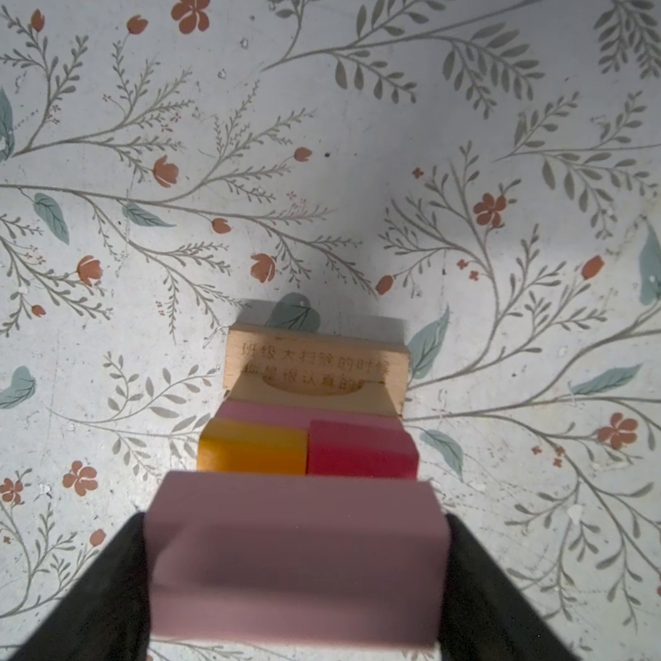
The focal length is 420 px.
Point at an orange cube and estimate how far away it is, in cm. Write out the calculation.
Location: (254, 448)
Edge pixels: (198, 444), (307, 451)
Span in the image = sqrt((307 - 198)**2 + (451 - 444)**2) = 109 px
Real span ~ 3.0 cm
Distance from the camera = focal length * real span / span in the image = 420 * 3.0 / 109 = 11.6 cm
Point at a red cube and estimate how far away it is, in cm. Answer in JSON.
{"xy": [361, 451], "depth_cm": 11.3}
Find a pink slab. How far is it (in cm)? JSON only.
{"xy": [297, 561], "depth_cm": 8.2}
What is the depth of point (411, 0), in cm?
16.4
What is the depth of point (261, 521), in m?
0.083
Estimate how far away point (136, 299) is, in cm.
18.7
